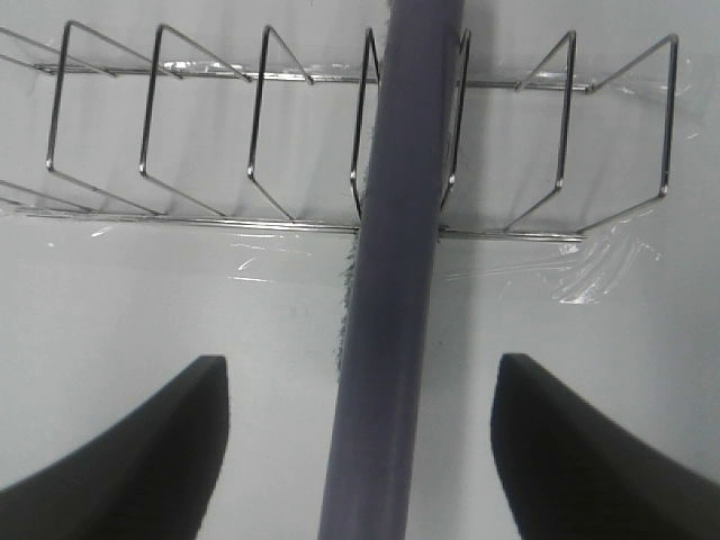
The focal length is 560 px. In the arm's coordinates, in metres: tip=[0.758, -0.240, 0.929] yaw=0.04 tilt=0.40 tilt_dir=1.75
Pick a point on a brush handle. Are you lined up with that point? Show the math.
Brush handle: pixel (393, 293)
Spot straight below the gripper: (368, 343)
Error right in the picture ≈ 0.009 m
Error up in the picture ≈ 0.019 m
Picture right, in the arm's axes = (cos(yaw), sin(yaw)) = (cos(0.04), sin(0.04)) = (0.999, 0.040)
Picture up, in the arm's axes = (-sin(yaw), cos(yaw)) = (-0.040, 0.999)
Move = error right × picture right + error up × picture up = 0.009 × (0.999, 0.040) + 0.019 × (-0.040, 0.999) = (0.008, 0.019) m
New position = tip + move = (0.758, -0.240) + (0.008, 0.019) = (0.766, -0.221) m
Length of the move = √(0.008² + 0.019²) = 0.021 m
Lined up (within 0.02 m)? 0.021 ≥ 0.02, so no
